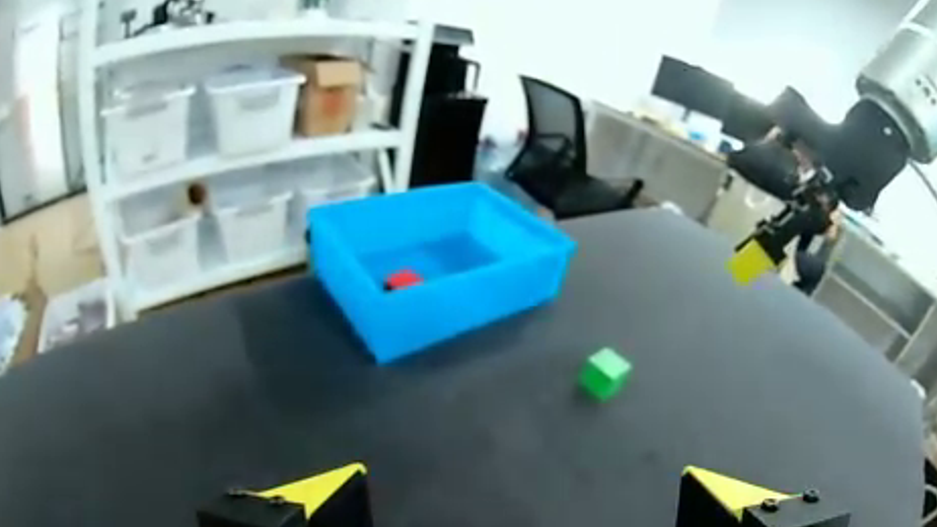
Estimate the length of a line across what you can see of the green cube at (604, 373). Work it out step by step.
Real size ≈ 4.5 cm
Opposite edges: (590, 395), (618, 352)
Size in the image = √((618 − 590)² + (395 − 352)²) = 51 px
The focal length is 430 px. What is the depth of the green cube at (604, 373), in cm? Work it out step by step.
Depth = focal length × real size / size in the image = 430 × 4.5 / 51 = 37.9 cm
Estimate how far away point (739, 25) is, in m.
2.549
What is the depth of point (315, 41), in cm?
130.1
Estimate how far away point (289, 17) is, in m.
1.044
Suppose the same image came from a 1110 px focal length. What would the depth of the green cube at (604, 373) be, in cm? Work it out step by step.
Depth = focal length × real size / size in the image = 1110 × 4.5 / 51 = 97.9 cm
